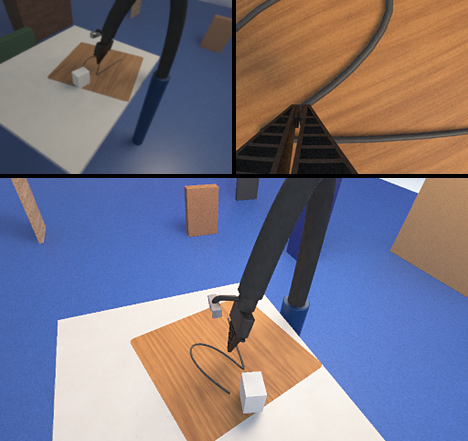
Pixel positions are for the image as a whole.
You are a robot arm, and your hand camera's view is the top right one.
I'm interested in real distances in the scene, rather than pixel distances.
> What distance separates point (x=393, y=163) from point (x=398, y=36)? Reply in plain English.
Point (x=398, y=36) lies at a distance from point (x=393, y=163) of about 105 mm.
> In this photo, does point (x=398, y=36) lie less than 85 mm from the point the shot was taken from?
nope
> How far away from the viewer does point (x=395, y=114) sit? Reply in plain English.
From the viewpoint of this photo, point (x=395, y=114) is 163 mm away.
> Report the depth value at point (x=393, y=163). Reply in plain English.
Point (x=393, y=163) lies at roughly 170 mm from the camera.
